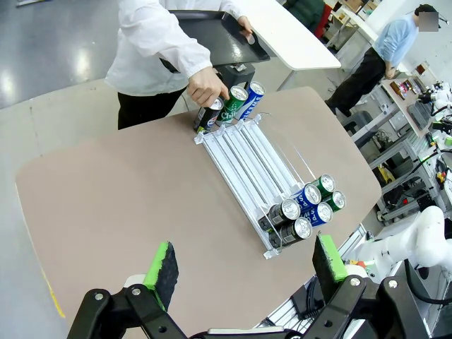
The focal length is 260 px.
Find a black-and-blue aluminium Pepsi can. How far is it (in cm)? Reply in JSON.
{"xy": [308, 197], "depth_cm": 59.0}
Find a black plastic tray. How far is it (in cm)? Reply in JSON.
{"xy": [215, 30], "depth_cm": 79.1}
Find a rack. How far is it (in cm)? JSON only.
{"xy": [261, 176], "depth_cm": 73.4}
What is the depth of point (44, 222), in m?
0.452
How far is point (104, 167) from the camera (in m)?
0.564
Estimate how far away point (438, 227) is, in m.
0.646
